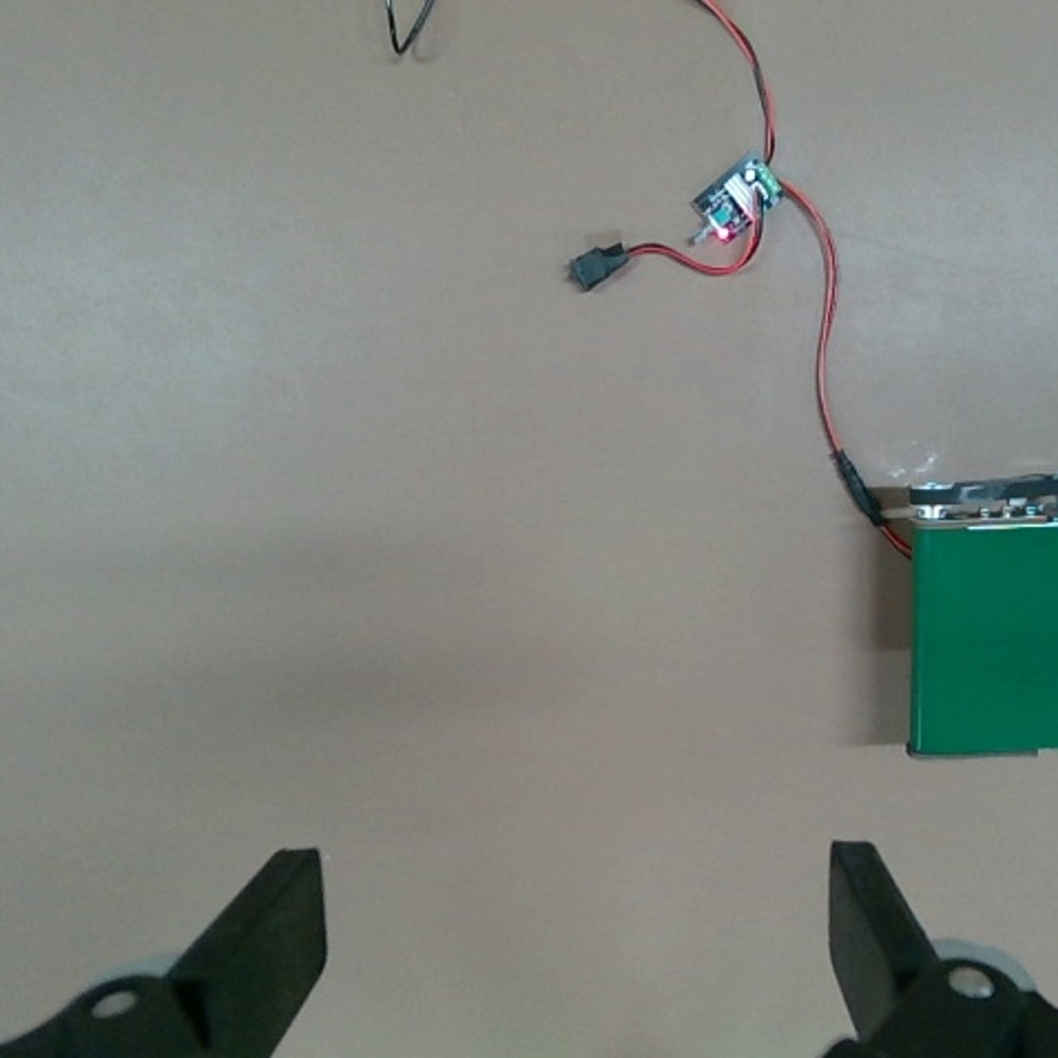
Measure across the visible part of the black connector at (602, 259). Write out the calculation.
Physical span ≈ 3.6 cm
Edge pixels: (577, 278), (622, 246)
Apparent span = √((622 - 577)² + (278 - 246)²) = 55 px
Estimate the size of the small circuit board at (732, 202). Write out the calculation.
Physical span ≈ 5.9 cm
Edge pixels: (696, 234), (768, 173)
Apparent span = √((768 - 696)² + (234 - 173)²) = 94 px
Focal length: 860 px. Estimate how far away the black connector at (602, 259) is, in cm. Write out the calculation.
Depth = focal length · physical span / apparent span = 860 · 3.6 / 55 = 56.3 cm
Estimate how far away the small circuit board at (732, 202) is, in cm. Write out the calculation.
Depth = focal length · physical span / apparent span = 860 · 5.9 / 94 = 54.0 cm
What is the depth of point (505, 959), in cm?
66.0
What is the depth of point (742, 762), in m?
0.631
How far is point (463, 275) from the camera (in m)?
0.569
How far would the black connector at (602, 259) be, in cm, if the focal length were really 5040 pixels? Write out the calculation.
Depth = focal length · physical span / apparent span = 5040 · 3.6 / 55 = 329.9 cm
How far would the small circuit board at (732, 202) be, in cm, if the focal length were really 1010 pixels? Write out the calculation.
Depth = focal length · physical span / apparent span = 1010 · 5.9 / 94 = 63.4 cm
